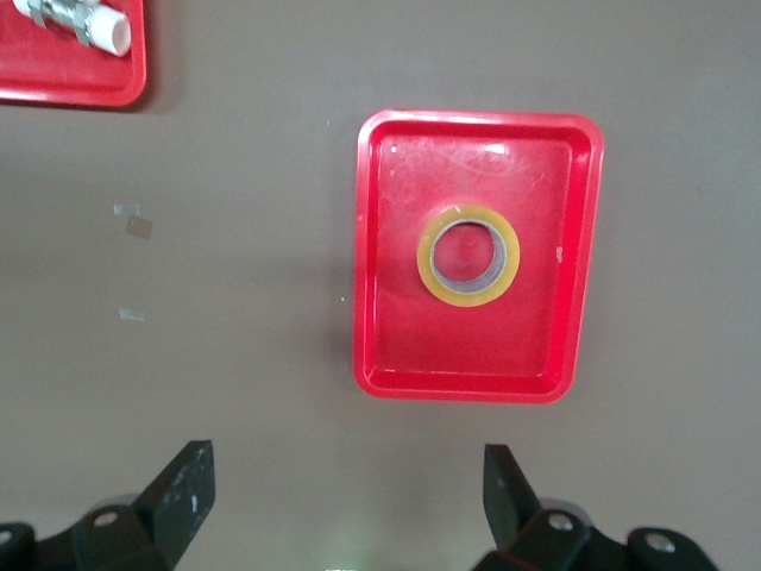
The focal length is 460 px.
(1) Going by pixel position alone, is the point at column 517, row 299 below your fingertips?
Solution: No.
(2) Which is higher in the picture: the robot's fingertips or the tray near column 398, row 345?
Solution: The tray near column 398, row 345 is higher in the picture.
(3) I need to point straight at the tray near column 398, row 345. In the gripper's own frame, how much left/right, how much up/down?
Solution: It's 3.4 centimeters right and 6.0 centimeters down.
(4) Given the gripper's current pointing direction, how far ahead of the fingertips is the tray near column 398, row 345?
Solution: The tray near column 398, row 345 is 40.6 centimeters ahead.
